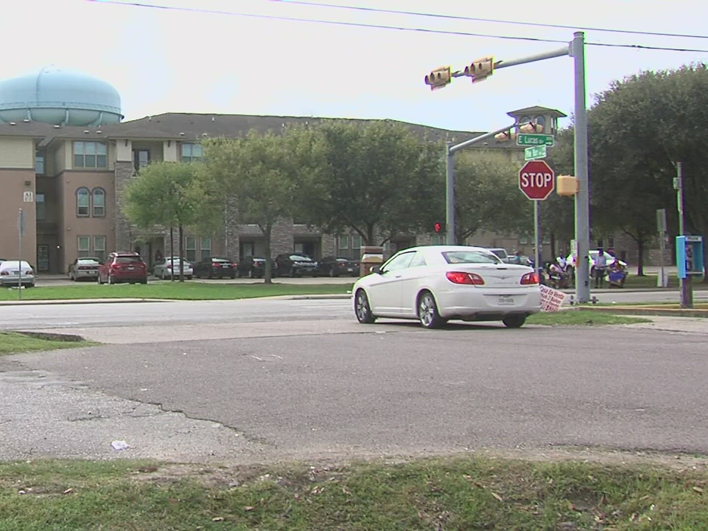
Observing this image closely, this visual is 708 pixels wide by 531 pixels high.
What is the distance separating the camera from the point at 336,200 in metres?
46.7

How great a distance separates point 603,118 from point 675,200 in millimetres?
5090

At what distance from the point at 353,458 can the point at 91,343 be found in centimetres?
863

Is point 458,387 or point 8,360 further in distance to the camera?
point 8,360

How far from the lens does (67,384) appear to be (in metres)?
8.60

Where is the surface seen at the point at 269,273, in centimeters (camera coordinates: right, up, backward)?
(-417, -38, -4304)

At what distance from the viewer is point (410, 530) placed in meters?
4.18

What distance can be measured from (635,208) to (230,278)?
83.0ft

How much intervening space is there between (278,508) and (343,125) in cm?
4447

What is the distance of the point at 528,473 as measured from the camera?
15.5 feet

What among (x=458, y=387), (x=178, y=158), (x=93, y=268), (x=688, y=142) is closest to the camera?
(x=458, y=387)

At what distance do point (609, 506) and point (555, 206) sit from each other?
36.9 metres

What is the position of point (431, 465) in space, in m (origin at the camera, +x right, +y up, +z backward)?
(0.43, -1.11, -4.89)

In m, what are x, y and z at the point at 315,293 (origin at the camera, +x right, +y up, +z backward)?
(-1.44, -1.06, -32.84)

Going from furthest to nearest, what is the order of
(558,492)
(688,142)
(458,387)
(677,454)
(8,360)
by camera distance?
1. (688,142)
2. (8,360)
3. (458,387)
4. (677,454)
5. (558,492)

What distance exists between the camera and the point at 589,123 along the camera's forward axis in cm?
3632

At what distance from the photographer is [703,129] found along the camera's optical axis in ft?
111

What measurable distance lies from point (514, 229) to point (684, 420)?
53529 millimetres

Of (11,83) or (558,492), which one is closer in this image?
(558,492)

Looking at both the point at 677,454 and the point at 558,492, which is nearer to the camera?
the point at 558,492

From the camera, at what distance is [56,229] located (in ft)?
211

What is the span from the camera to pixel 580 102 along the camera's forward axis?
19768mm

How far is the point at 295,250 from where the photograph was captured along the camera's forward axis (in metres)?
66.9
